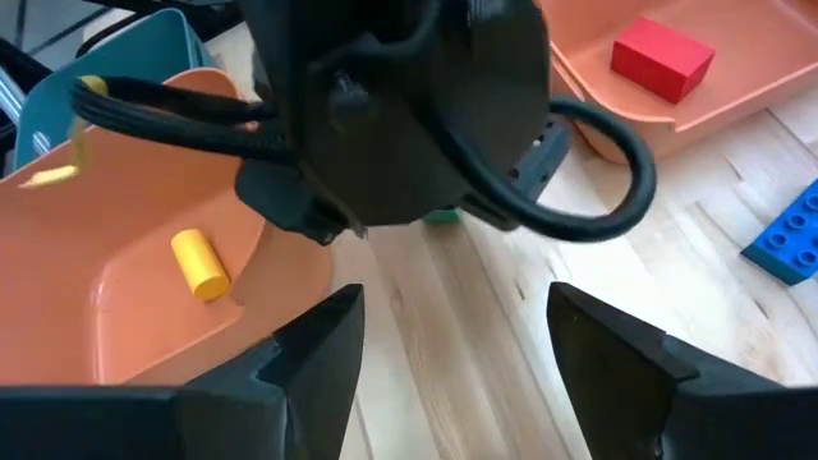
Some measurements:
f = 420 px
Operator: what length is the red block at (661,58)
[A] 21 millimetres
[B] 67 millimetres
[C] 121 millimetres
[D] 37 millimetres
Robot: B
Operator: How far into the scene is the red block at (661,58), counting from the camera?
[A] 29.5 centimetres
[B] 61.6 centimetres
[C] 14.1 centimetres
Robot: A
